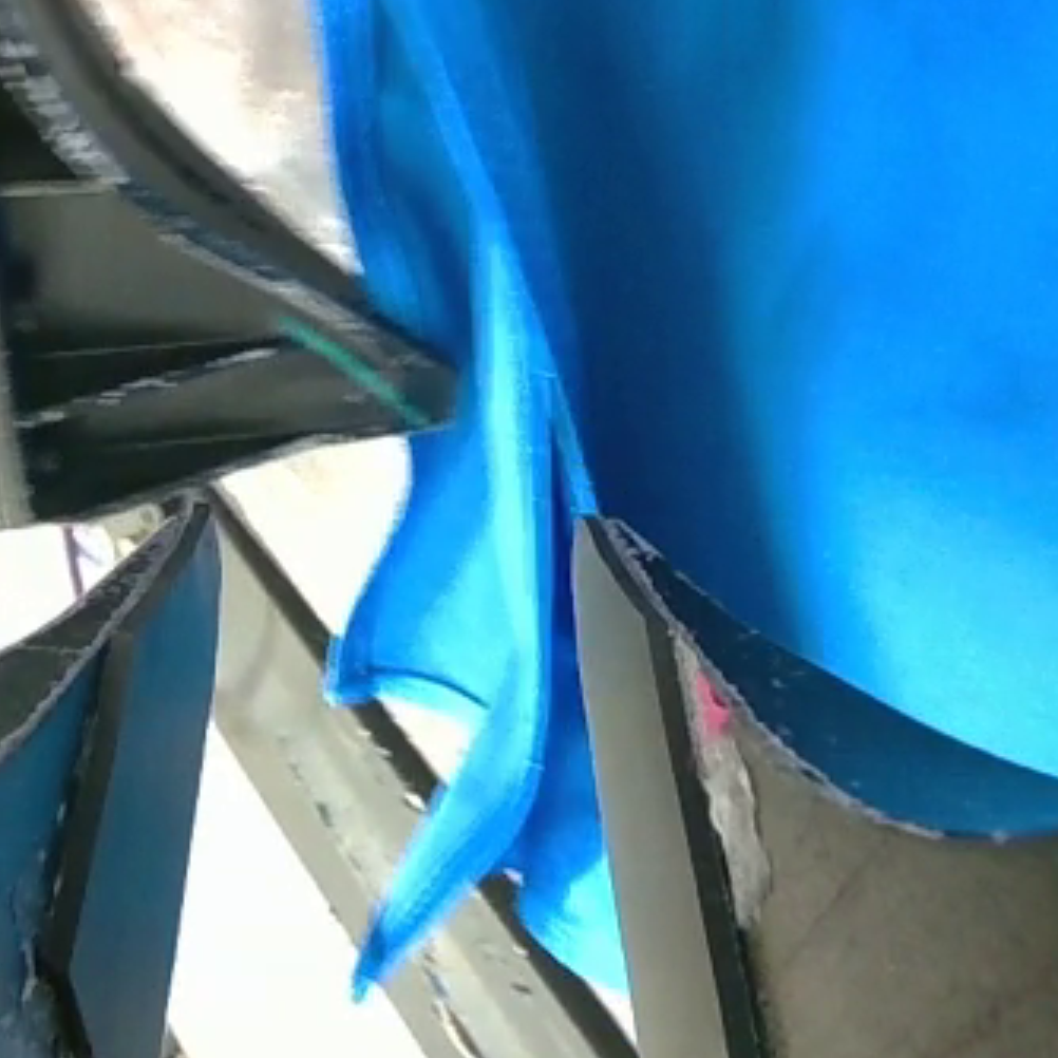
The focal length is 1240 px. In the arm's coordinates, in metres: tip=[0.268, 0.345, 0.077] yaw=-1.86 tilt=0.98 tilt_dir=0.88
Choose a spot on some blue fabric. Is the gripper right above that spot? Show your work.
Blue fabric: at (879, 26)
Spot straight below the gripper: (744, 379)
Offset right in the image: about 0.013 m
Offset up in the image: about 0.055 m
Image right, in the arm's axes = (cos(yaw), sin(yaw)) = (cos(-1.86), sin(-1.86)) = (-0.285, -0.958)
Image up, in the arm's axes = (-sin(yaw), cos(yaw)) = (0.958, -0.285)
Move = offset right * image right + offset up * image up = 0.013 * (-0.285, -0.958) + 0.055 * (0.958, -0.285) = (0.049, -0.028) m
Target = tip + move = (0.268, 0.345) + (0.049, -0.028) = (0.317, 0.317) m
Length of the move = sqrt(0.049^2 + (-0.028)^2) = 0.056 m
Lined up (within 0.02 m)? 0.056 >= 0.02, so no
